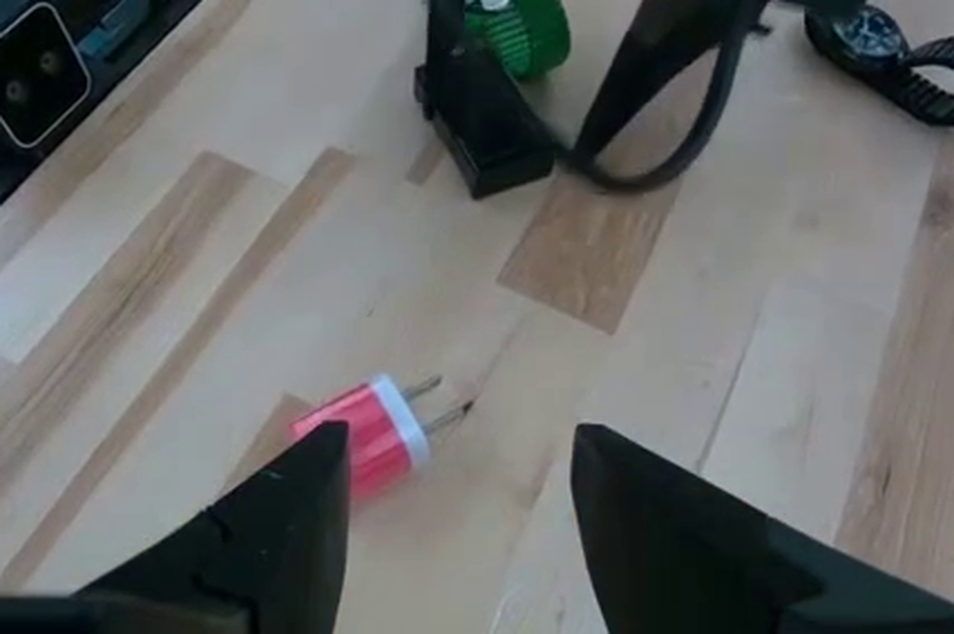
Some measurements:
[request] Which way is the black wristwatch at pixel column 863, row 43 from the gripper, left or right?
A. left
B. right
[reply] B
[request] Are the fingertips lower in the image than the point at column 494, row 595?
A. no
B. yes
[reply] A
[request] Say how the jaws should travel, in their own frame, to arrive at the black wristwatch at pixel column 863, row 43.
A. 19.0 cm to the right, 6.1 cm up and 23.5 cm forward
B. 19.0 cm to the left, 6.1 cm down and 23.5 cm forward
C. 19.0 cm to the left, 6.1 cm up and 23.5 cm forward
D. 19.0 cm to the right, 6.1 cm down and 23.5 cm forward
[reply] A
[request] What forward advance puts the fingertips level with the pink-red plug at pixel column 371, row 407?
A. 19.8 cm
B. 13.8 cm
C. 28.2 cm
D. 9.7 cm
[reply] D
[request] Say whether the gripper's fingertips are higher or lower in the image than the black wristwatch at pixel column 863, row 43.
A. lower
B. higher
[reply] A
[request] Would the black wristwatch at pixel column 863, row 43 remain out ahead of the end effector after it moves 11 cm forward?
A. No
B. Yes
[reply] B
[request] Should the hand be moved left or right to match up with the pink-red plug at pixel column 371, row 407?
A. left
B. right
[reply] A
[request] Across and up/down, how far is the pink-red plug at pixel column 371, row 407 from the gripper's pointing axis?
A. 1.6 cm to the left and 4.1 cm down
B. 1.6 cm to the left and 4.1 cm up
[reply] A
